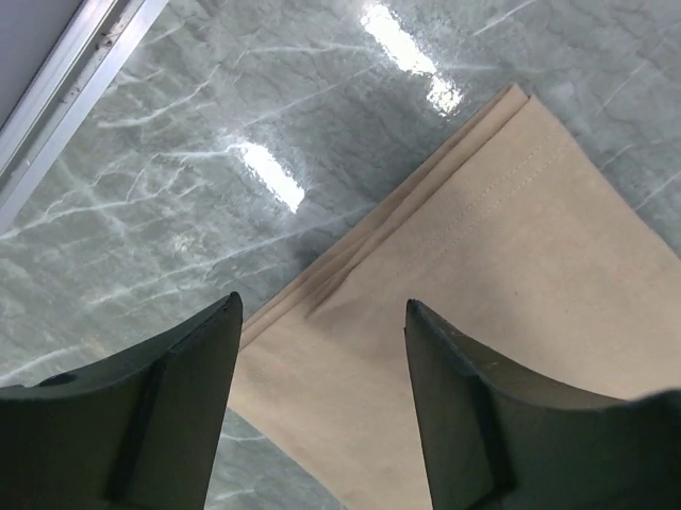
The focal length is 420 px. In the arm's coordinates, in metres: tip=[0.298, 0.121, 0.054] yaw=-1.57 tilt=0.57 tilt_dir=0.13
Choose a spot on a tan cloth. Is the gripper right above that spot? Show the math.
Tan cloth: pixel (518, 244)
Going straight down, the gripper lands at: (335, 266)
Error right in the picture ≈ 0.080 m
Error up in the picture ≈ 0.014 m
Picture right, in the arm's axes = (cos(yaw), sin(yaw)) = (cos(-1.57), sin(-1.57)) = (0.001, -1.000)
Picture up, in the arm's axes = (-sin(yaw), cos(yaw)) = (1.000, 0.001)
Move = error right × picture right + error up × picture up = 0.080 × (0.001, -1.000) + 0.014 × (1.000, 0.001) = (0.014, -0.080) m
Target = tip + move = (0.298, 0.121) + (0.014, -0.080) = (0.312, 0.041) m
Distance to move = √(0.014² + (-0.080)²) = 0.081 m
Lined up (within 0.02 m)? 0.081 ≥ 0.02, so no
